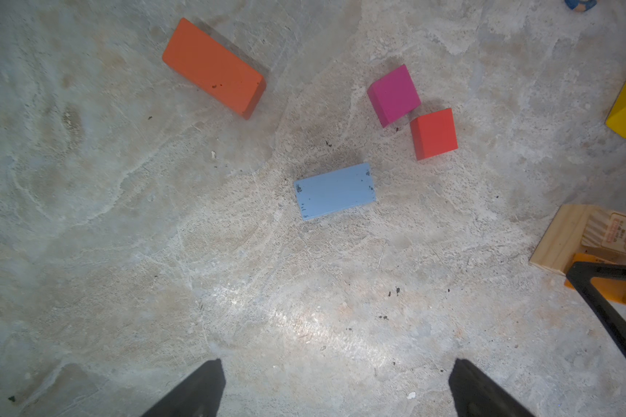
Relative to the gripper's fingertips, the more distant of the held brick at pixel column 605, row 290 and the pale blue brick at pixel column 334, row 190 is the held brick.
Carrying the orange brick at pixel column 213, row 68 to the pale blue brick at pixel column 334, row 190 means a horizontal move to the right in the frame.
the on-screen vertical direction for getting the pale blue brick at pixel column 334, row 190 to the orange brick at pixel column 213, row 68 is up
